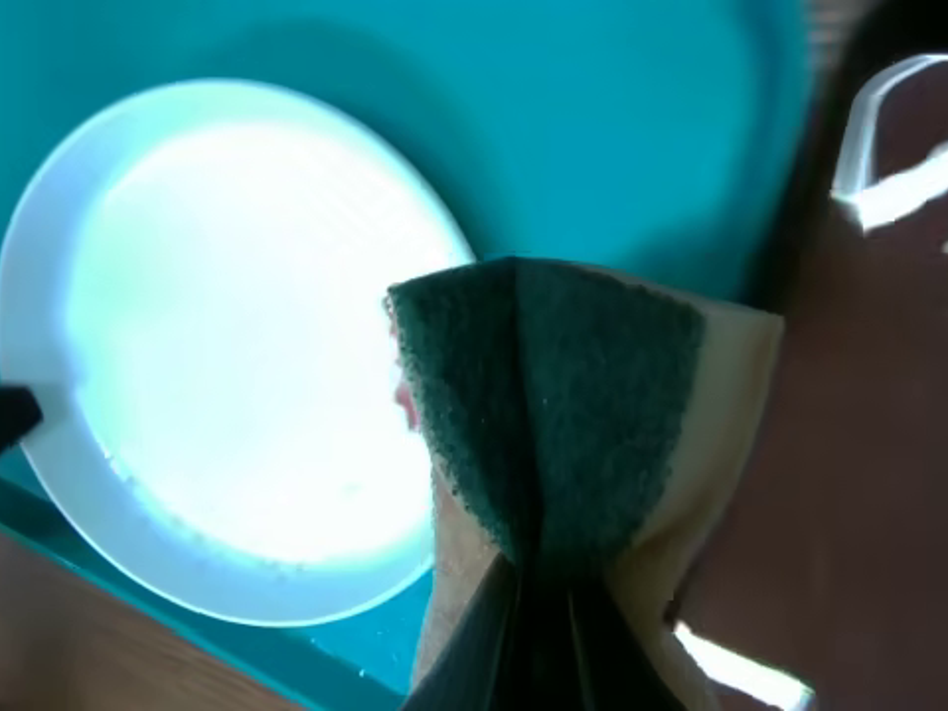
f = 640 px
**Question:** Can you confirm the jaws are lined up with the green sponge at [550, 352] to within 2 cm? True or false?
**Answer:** False

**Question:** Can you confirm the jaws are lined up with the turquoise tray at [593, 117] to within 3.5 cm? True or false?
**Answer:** False

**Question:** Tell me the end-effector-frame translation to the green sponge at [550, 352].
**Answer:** Right 0.1 cm; up 3.5 cm; forward 0.7 cm

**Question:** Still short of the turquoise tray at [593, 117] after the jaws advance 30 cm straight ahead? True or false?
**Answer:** False

